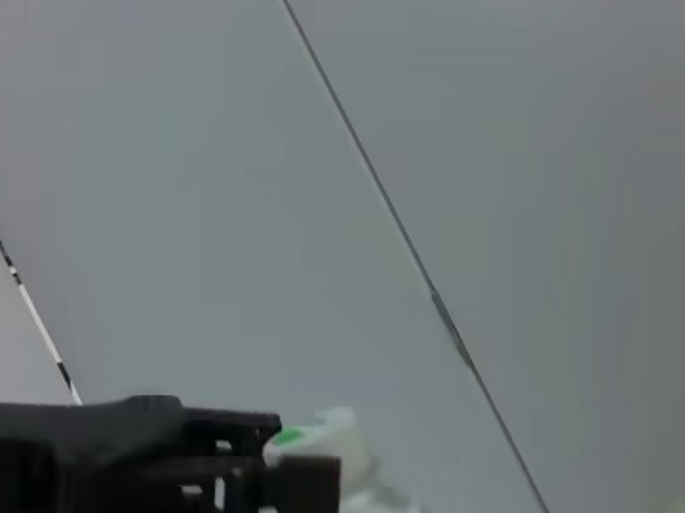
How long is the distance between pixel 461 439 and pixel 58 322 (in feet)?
1.293

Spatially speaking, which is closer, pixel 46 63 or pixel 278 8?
pixel 278 8

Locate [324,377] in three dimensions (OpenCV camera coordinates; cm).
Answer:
(-1.1, 7.7, 73.4)

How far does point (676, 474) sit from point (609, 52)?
215 millimetres

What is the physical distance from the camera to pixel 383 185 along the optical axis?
65.0 cm

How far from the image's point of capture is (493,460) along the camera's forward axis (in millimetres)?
657

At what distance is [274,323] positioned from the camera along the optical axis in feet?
2.465

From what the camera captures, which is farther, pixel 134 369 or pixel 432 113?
pixel 134 369

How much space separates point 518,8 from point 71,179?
1.370 feet

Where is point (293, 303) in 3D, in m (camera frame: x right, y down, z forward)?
(-0.031, 0.030, 0.732)

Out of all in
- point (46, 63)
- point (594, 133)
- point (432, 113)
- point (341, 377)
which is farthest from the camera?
point (46, 63)

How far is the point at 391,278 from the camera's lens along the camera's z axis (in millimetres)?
668

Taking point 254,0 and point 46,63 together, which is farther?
point 46,63

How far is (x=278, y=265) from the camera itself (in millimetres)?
731

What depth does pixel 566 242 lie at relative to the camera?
0.577 m

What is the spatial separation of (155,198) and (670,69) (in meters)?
0.399

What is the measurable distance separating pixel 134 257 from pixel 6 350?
159mm

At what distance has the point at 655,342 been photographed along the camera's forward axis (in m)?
0.559

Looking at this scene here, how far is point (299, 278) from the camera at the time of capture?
0.722 metres

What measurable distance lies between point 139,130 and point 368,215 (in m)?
0.202

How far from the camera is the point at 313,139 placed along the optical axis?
677 millimetres

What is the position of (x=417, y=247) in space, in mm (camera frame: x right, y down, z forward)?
(42, -5, 647)

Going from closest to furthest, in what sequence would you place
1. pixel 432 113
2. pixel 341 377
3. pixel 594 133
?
1. pixel 594 133
2. pixel 432 113
3. pixel 341 377
